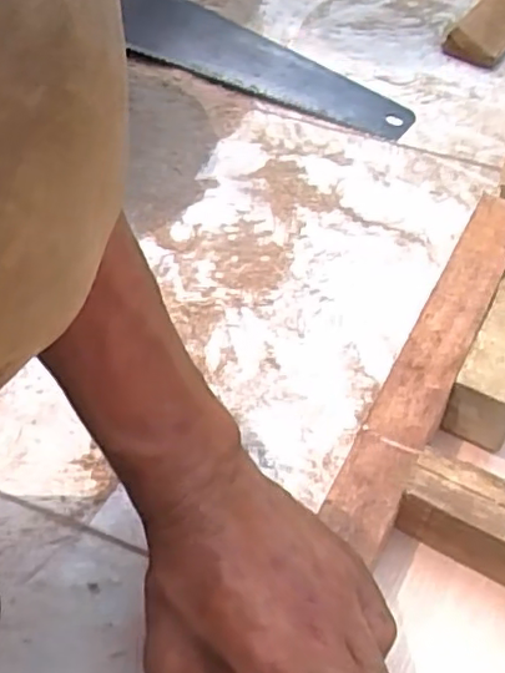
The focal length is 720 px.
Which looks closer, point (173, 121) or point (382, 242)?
point (382, 242)

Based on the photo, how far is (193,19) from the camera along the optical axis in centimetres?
73.0

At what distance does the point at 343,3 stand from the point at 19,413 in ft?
1.904

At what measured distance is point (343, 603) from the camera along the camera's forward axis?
0.321 meters

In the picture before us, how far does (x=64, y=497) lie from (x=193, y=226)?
234mm

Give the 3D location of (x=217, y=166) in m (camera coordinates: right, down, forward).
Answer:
(-0.031, -0.150, 0.626)

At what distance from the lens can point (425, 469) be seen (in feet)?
1.249

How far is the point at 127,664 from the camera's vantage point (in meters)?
0.408

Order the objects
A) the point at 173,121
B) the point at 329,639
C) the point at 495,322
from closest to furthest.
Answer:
1. the point at 329,639
2. the point at 495,322
3. the point at 173,121

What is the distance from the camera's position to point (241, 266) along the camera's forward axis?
0.561 m

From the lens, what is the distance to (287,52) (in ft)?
2.311

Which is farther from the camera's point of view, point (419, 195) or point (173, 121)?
point (173, 121)

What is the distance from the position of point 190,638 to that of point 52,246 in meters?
0.238

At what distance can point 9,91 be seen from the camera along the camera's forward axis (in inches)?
4.17

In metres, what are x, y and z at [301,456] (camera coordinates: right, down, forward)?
(0.031, 0.076, 0.468)

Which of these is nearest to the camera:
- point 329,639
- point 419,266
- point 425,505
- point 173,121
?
point 329,639

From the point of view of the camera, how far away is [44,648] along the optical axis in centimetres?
41.5

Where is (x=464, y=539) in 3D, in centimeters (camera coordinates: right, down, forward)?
(11.0, 10.4, 38.0)

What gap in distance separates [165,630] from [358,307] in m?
0.277

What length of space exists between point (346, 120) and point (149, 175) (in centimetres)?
19.1

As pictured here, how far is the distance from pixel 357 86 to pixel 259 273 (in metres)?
0.254

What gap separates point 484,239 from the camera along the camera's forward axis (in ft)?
1.527

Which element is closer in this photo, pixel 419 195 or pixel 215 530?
pixel 215 530
